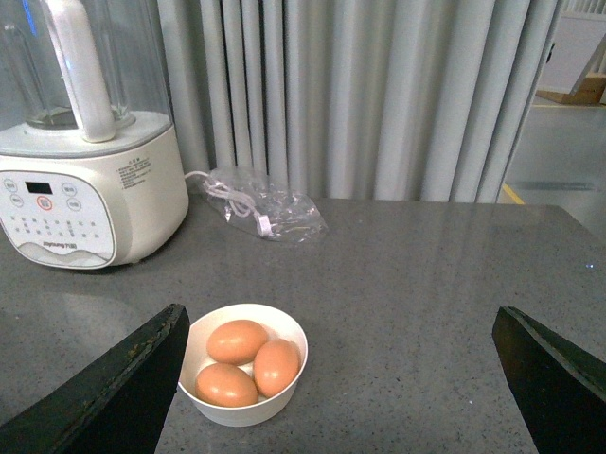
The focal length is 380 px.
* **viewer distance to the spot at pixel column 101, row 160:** 43.2 cm
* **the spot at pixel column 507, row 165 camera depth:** 68.4 cm
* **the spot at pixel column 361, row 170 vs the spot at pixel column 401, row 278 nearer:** the spot at pixel column 401, row 278
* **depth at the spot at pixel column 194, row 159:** 74.1 cm
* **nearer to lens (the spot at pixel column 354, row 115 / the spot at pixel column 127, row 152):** the spot at pixel column 127, row 152
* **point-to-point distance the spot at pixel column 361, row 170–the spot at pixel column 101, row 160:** 46.7 cm
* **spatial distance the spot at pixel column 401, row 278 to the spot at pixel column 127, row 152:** 38.4 cm
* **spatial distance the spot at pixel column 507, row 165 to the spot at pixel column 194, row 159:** 59.1 cm
